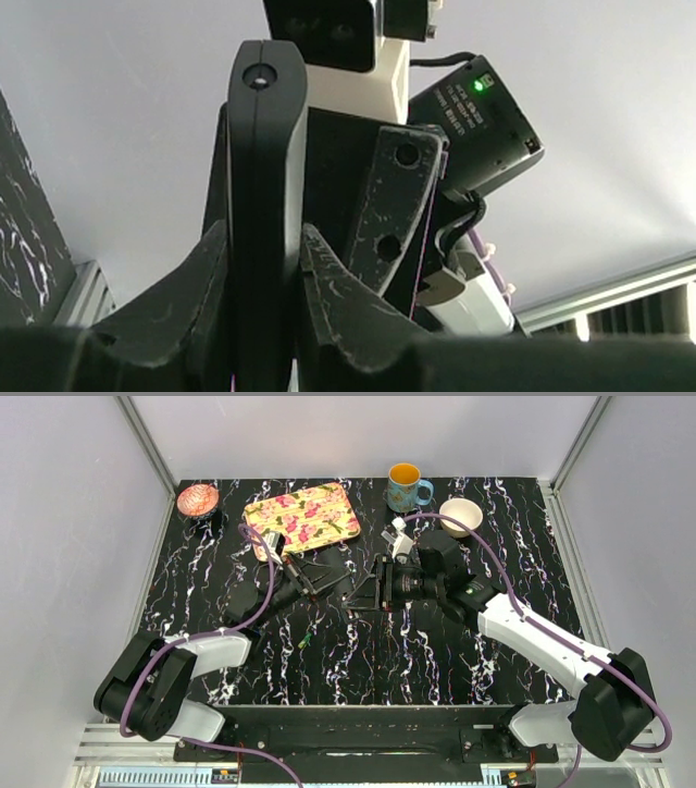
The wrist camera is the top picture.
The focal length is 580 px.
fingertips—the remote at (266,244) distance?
Around 5.0 centimetres, I'd say.
